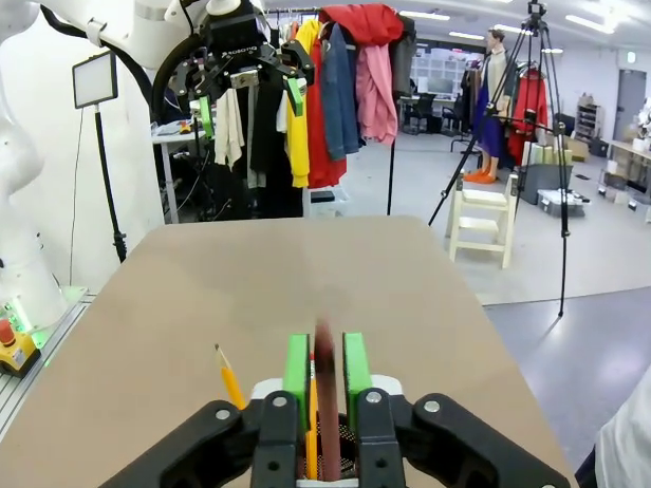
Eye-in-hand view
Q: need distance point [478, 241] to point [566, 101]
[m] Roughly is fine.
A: ~5.3 m.
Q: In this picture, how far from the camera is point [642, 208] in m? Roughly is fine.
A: ~3.6 m.
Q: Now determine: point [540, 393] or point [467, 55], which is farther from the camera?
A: Point [467, 55].
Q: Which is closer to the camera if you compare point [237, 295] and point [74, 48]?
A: Point [237, 295].
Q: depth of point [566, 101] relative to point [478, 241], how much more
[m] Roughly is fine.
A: ~3.1 m.
